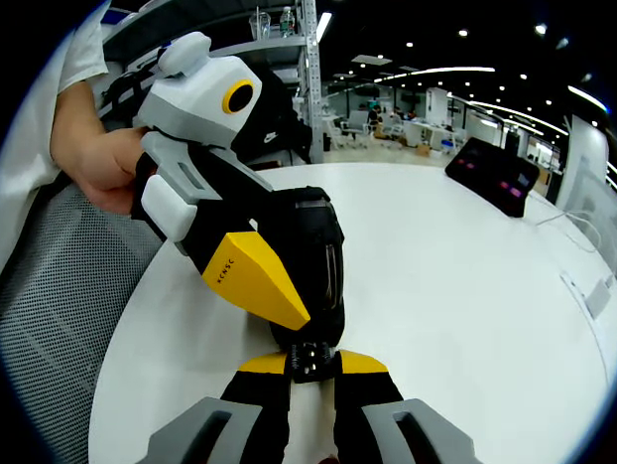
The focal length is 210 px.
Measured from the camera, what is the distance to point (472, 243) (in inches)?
8.39

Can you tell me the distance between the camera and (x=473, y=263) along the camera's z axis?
18.3cm

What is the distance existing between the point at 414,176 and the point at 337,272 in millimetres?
414

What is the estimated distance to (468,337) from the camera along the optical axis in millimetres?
116

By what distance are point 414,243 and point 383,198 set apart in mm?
125

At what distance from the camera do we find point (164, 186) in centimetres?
7.5

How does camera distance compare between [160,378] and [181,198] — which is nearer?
[181,198]

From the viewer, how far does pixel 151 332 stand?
0.135 m

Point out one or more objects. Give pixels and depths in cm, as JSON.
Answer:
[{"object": "case", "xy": [308, 256], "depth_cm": 11.0}]

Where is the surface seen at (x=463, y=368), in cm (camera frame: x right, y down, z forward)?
(11.2, 9.6, 9.6)

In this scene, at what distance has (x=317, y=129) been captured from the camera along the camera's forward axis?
85.8 centimetres

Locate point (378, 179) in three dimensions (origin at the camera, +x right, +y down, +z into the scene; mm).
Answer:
(143, -110, 407)

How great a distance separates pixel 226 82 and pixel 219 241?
0.306 feet

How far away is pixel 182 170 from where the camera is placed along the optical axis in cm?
9.3

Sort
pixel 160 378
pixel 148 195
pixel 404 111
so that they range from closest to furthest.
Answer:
pixel 148 195 → pixel 160 378 → pixel 404 111

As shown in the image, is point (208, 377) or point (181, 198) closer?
point (181, 198)

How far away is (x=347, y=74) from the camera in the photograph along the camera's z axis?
171.37 inches

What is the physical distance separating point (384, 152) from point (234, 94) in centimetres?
392.7
